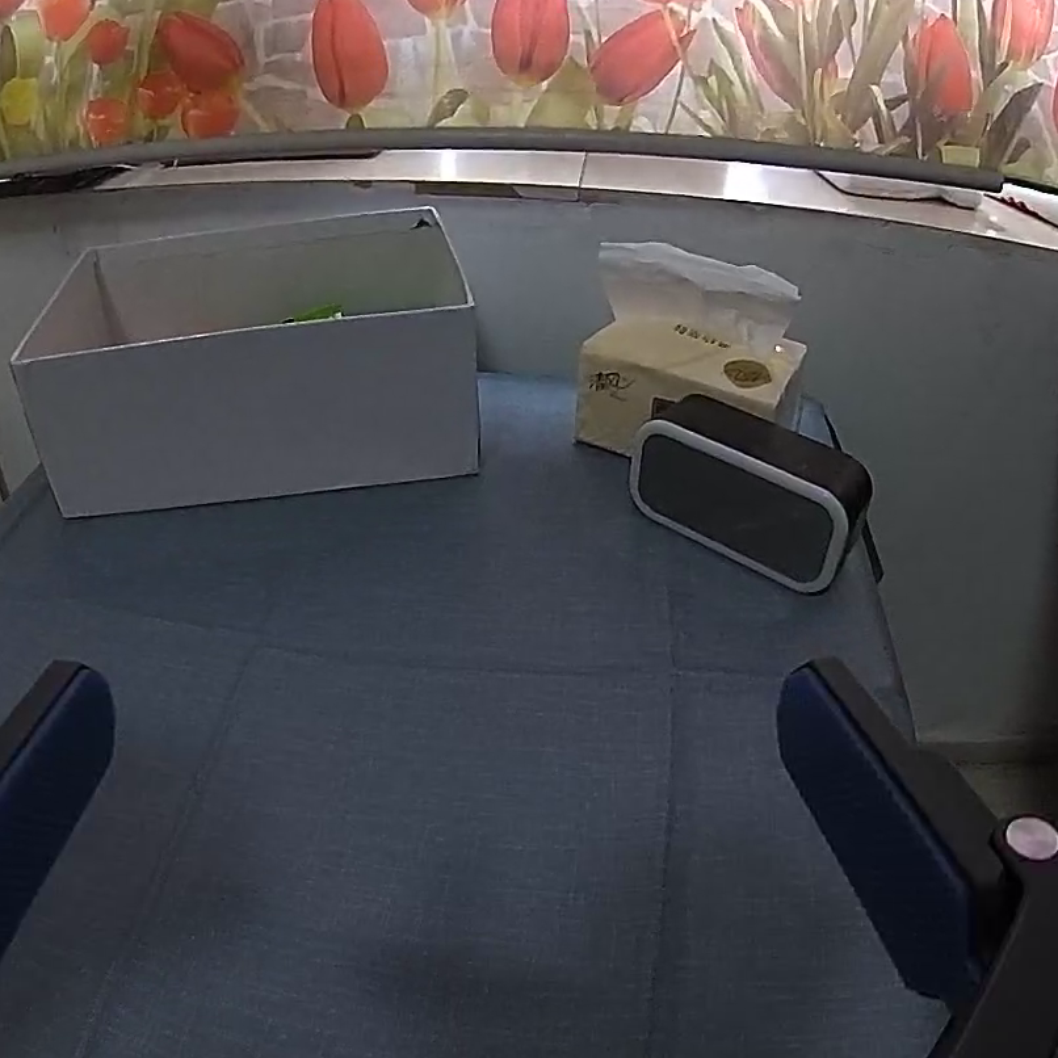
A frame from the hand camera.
- Would the dark speaker at <747, 486> be too wide for fingers opened to 4 cm? (yes/no)
- Yes
- In the camera's frame, what displacement brings the dark speaker at <747, 486> to where the cream tissue pack at <696, 327> is? Give left/right, up/down and forward/back.
- 0.3 cm to the left, 9.7 cm up, 8.0 cm forward
